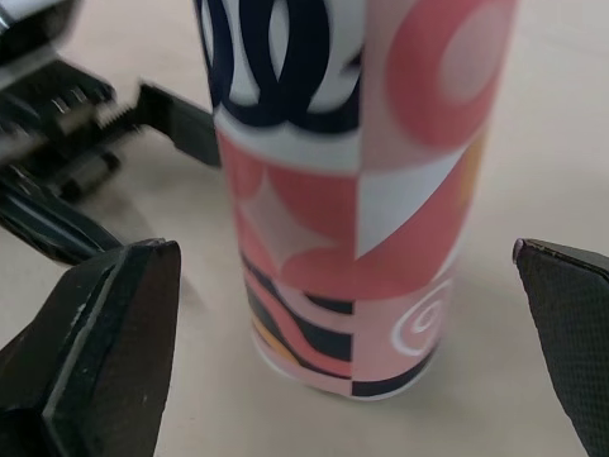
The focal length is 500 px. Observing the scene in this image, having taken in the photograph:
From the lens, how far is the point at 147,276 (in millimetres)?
79

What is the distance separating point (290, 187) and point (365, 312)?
1.69 inches

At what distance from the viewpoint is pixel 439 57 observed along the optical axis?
85mm

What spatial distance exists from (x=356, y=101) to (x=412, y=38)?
0.014 metres

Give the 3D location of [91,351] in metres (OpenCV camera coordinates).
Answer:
(-0.026, 0.015, 0.062)

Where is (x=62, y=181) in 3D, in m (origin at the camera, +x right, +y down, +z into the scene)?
(-0.110, -0.021, 0.223)

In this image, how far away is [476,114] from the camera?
0.327ft

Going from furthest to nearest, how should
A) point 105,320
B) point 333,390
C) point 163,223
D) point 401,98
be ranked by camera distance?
point 163,223
point 333,390
point 401,98
point 105,320

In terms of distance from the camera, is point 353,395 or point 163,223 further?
point 163,223

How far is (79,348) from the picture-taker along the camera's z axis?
0.201 ft

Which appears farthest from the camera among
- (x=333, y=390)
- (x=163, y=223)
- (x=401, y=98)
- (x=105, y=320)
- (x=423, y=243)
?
(x=163, y=223)

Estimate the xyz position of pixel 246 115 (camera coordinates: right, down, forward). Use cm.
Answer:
(-1.2, -2.3, 9.9)

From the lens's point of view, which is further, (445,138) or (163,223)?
(163,223)

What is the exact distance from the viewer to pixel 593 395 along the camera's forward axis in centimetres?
7.8

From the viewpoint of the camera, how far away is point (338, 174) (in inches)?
3.91

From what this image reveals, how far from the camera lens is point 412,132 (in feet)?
0.309

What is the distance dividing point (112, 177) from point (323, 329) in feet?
0.569

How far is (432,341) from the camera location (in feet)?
0.512

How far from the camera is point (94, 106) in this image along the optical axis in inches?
8.59

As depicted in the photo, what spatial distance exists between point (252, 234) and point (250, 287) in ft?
0.088

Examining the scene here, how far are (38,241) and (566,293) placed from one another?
0.184m

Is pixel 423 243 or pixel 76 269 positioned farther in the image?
pixel 423 243

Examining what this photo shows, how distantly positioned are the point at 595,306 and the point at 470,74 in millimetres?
46
